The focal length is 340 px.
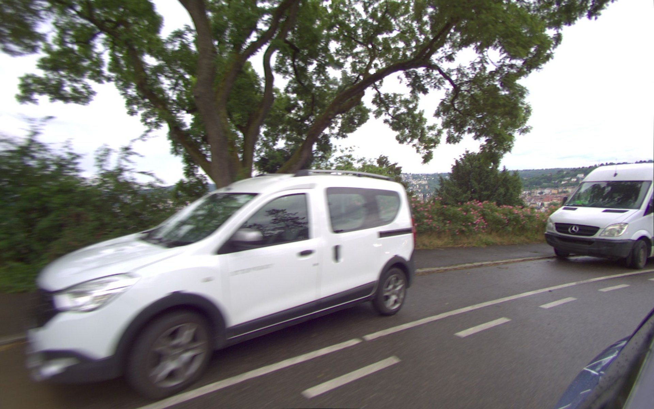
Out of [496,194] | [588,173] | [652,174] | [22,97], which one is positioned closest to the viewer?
[652,174]

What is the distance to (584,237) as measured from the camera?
27.3 ft

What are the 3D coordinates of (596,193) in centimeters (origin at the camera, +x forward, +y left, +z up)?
(1006, -816, 20)

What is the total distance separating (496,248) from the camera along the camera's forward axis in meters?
10.3

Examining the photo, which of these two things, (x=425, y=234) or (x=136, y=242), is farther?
(x=425, y=234)

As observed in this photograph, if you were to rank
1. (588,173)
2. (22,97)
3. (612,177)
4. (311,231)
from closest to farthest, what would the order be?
(311,231), (612,177), (588,173), (22,97)

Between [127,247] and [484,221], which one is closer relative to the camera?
[127,247]

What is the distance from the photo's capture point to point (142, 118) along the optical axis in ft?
46.0

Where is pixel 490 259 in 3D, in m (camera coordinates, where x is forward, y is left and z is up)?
(8.49, -4.21, -1.43)

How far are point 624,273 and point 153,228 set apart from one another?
8.98m

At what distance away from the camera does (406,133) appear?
55.0 ft

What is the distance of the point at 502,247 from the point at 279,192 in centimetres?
919

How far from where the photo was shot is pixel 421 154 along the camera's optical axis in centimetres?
1629

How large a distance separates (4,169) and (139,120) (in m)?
8.78

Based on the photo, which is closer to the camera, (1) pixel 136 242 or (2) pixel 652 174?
(1) pixel 136 242

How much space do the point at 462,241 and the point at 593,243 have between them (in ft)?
11.3

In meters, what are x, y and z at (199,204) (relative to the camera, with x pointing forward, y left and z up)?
(3.83, 1.39, -0.04)

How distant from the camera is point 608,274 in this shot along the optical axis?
7.08 meters

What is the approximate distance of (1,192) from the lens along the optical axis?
577cm

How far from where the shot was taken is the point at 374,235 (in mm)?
4175

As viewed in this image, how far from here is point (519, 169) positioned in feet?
70.9

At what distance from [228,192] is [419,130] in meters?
14.3

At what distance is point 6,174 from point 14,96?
8.16 meters
